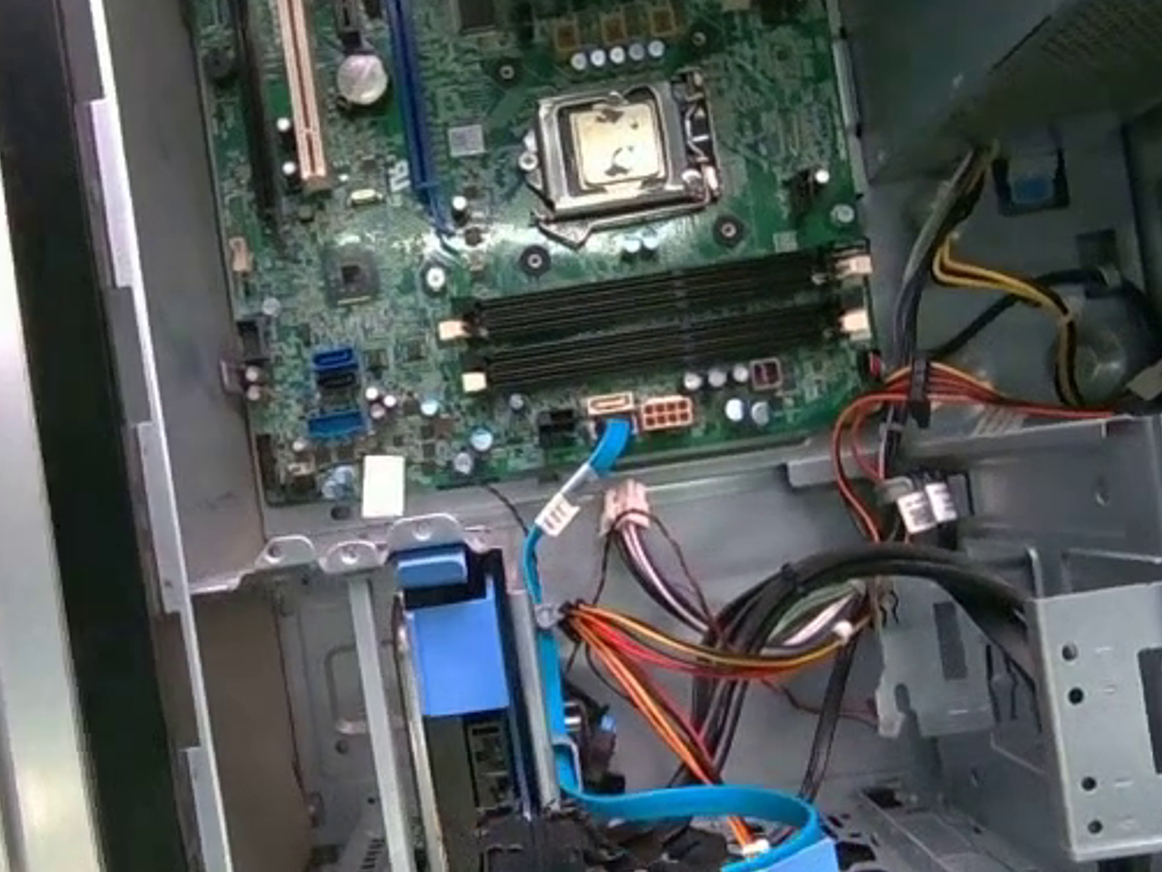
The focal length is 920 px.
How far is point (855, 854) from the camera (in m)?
0.318
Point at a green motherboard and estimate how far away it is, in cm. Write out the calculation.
Pixel: (538, 190)
Edge pixels: (224, 223), (847, 154)
Apparent span = sqrt((847 - 224)^2 + (223 - 154)^2) = 627 px
Physical span: about 24.3 cm
Distance from the camera = focal length * physical span / apparent span = 920 * 24.3 / 627 = 35.7 cm
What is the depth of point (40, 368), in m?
0.206
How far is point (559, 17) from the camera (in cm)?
35.3
